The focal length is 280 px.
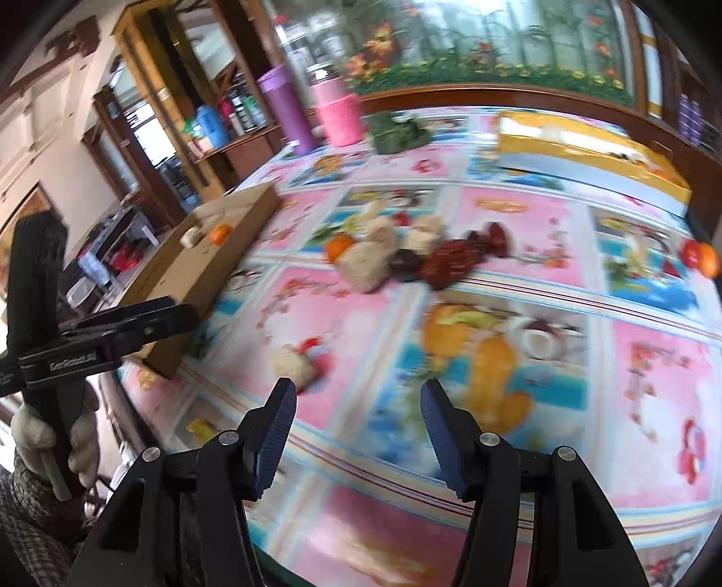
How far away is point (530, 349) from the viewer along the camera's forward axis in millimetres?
145

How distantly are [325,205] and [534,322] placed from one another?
0.898 ft

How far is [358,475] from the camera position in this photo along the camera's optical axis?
13.1cm

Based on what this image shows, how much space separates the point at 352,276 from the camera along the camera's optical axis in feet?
0.657

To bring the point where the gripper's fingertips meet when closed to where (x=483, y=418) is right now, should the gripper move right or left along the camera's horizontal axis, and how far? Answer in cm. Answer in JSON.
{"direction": "right", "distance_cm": 6.7}

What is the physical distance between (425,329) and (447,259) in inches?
2.03

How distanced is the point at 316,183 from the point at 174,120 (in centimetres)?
216.3

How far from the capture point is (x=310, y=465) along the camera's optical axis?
0.141 meters

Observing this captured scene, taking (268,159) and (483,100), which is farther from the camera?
(268,159)

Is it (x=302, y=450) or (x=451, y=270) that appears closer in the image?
(x=302, y=450)

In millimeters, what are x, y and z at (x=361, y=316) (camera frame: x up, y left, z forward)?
(-3, -3, 202)

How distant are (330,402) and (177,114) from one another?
2404 millimetres

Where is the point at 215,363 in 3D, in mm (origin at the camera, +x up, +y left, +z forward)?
(-45, 124, 218)

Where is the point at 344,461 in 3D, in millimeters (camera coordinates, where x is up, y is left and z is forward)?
(-84, 7, 138)

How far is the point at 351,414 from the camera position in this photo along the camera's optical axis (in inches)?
6.14

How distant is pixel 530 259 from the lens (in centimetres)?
18.6

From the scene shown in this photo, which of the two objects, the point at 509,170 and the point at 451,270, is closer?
the point at 451,270

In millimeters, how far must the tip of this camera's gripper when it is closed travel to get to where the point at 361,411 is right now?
34

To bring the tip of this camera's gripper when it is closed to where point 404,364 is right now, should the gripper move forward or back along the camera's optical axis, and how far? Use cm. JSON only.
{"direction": "forward", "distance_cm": 3.8}

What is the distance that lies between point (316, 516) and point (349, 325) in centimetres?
13.0

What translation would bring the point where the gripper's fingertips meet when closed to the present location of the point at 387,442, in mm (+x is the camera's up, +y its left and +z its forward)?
(-35, -16, 10)

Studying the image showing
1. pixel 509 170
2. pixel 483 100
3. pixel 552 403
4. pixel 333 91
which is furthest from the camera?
pixel 483 100

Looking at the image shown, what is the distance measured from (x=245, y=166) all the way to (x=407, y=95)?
1.127 meters

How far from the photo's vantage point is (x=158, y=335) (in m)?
0.139

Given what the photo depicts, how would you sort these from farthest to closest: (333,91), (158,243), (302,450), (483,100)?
(158,243) > (483,100) > (333,91) > (302,450)

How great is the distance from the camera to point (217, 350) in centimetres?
22.7

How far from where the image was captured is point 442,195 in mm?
269
